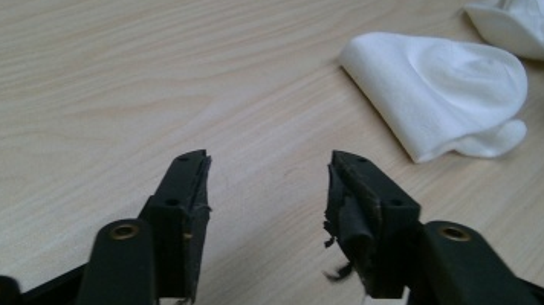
Question: What's the fabric @ (442, 86)'s width? Report lengths in centimetres. Return JSON.
Answer: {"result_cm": 8}

